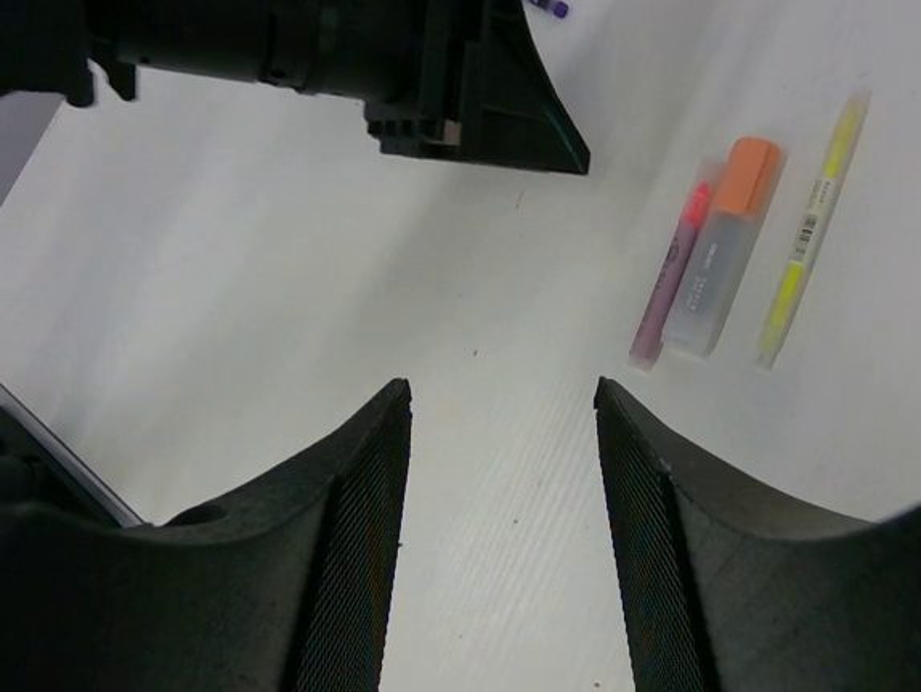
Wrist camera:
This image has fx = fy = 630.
Scanning the photo from top to bottom, which of the pink pen at column 647, row 346 or the orange pen cap at column 754, row 161 would you reach first? Format: JSON
Answer:
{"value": "the orange pen cap"}
In the camera image, which side of the pale yellow pen at column 851, row 122, left or right, is the one farther from the gripper? Format: JSON
Answer:
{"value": "right"}
If the gripper needs to reach the pale yellow pen at column 851, row 122, does it go left or right from the camera's viewpoint? Format: JSON
Answer:
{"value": "right"}
